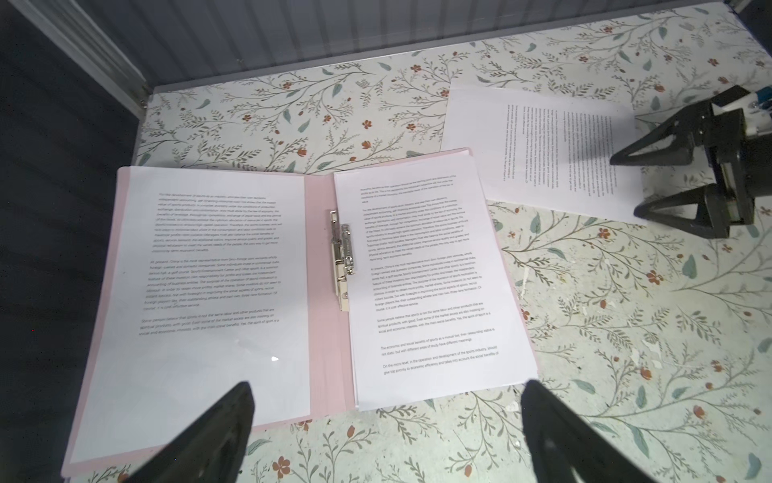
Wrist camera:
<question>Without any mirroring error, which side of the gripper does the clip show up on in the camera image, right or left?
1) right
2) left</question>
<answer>2</answer>
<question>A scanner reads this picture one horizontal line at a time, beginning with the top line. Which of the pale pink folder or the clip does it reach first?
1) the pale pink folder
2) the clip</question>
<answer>2</answer>
